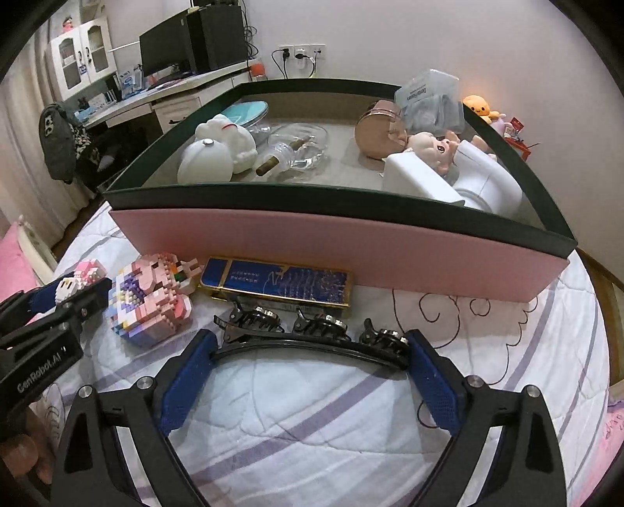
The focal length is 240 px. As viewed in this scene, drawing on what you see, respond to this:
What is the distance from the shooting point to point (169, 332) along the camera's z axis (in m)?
0.109

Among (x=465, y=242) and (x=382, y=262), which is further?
(x=382, y=262)

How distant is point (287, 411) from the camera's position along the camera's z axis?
0.301ft

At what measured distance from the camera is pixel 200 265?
0.132 metres

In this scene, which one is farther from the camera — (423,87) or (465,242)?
(423,87)

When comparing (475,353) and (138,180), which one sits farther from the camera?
(138,180)

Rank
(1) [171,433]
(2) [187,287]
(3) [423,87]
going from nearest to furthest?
(1) [171,433] < (2) [187,287] < (3) [423,87]

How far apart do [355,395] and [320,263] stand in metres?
0.065

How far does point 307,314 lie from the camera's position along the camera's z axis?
113 mm

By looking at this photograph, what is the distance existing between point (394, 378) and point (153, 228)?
15.1cm

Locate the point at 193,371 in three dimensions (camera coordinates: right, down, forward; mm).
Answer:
(-47, 43, 84)

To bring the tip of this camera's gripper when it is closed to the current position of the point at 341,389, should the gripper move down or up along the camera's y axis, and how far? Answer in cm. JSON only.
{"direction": "down", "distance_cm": 1.8}

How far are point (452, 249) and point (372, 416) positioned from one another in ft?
0.269

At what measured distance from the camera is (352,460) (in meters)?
0.077

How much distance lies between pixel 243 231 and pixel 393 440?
118 millimetres

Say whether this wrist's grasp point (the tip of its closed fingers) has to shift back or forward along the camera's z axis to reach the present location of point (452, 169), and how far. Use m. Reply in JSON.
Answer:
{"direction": "forward", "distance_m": 0.019}

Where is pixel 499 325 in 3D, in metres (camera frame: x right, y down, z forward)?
(0.112, 0.034, 0.105)

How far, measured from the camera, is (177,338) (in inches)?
4.38

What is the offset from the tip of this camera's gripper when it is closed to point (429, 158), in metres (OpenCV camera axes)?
(0.090, -0.119, 0.021)

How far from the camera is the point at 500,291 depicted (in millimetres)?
107

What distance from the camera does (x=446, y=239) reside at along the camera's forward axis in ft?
0.292

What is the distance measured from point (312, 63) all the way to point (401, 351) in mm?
1346

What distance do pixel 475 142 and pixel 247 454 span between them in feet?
0.831

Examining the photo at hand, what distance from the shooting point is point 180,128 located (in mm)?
160

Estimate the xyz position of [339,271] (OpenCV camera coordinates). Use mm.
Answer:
(16, 2, 119)

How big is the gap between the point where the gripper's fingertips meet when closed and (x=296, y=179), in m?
0.118

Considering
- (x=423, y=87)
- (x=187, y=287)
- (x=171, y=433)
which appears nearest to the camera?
(x=171, y=433)
